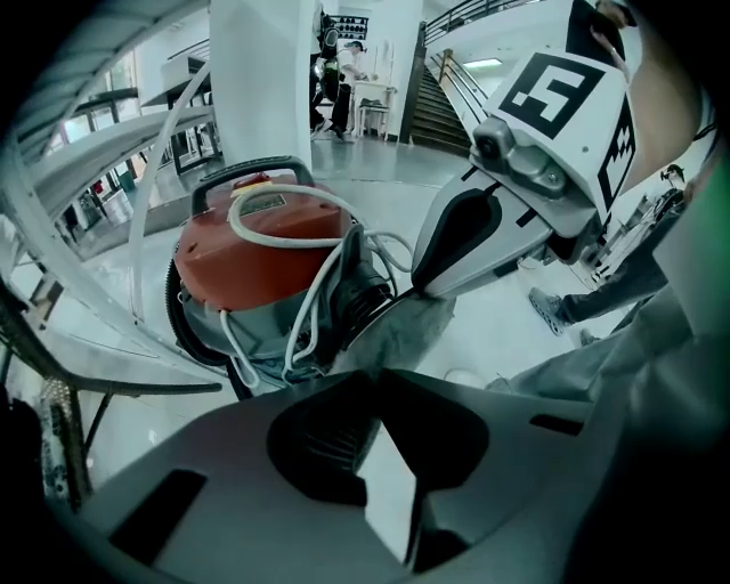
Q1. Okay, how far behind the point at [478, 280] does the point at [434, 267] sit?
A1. approx. 24 millimeters

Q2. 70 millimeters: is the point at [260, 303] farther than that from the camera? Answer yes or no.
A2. yes

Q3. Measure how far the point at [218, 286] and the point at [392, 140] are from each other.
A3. approx. 2417 millimeters

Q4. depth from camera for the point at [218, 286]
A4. approx. 118 millimeters

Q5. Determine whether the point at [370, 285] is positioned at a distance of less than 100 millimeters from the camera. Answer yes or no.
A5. no

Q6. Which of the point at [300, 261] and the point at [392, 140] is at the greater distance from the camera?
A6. the point at [392, 140]

